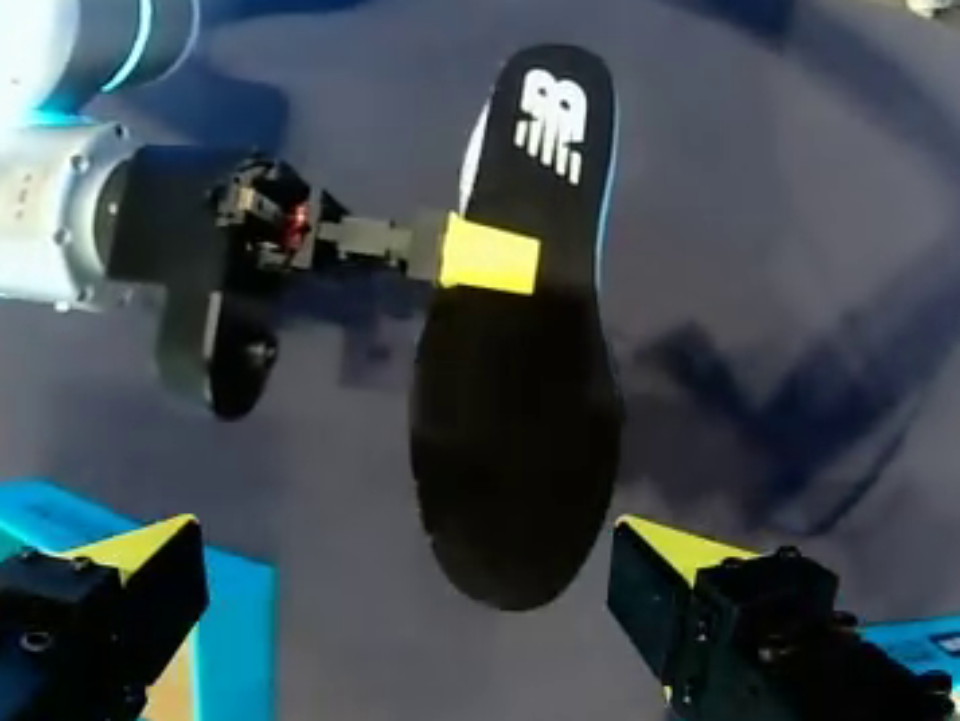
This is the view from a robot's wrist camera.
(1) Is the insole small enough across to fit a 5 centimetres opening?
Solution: nope
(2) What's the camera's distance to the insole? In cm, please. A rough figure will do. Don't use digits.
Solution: twenty-two centimetres
